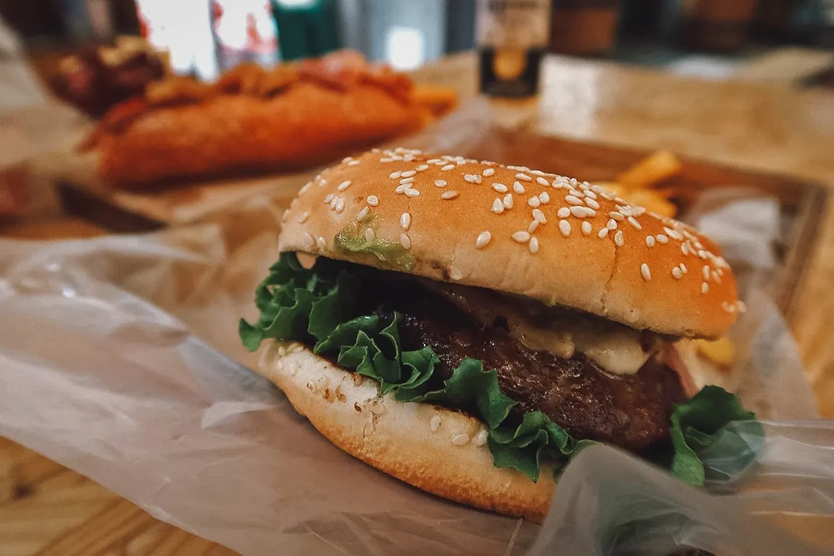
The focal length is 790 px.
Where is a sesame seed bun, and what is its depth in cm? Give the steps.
Position in the image: (516, 246)
Endpoints: (301, 189), (735, 289)
Size in pixels = √((735 - 301)² + (289 - 189)²) = 445 px
Real size ≈ 10.1 cm
Depth = focal length · real size / size in pixels = 790 · 10.1 / 445 = 17.9 cm
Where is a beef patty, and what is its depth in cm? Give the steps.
Position in the image: (538, 372)
Endpoints: (360, 297), (668, 427)
Size in pixels = √((668 - 360)² + (427 - 297)²) = 334 px
Real size ≈ 7.8 cm
Depth = focal length · real size / size in pixels = 790 · 7.8 / 334 = 18.4 cm
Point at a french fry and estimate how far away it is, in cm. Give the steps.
Position in the image: (651, 170)
Endpoints: (617, 181), (679, 160)
Size in pixels = √((679 - 617)² + (181 - 160)²) = 65 px
Real size ≈ 2.6 cm
Depth = focal length · real size / size in pixels = 790 · 2.6 / 65 = 31.6 cm
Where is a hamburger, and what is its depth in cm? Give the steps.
Position in the image: (489, 323)
Endpoints: (260, 285), (752, 415)
Size in pixels = √((752 - 260)² + (415 - 285)²) = 509 px
Real size ≈ 11.8 cm
Depth = focal length · real size / size in pixels = 790 · 11.8 / 509 = 18.3 cm
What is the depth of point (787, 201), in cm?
31.1
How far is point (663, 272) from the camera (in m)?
0.179
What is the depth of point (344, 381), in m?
0.188
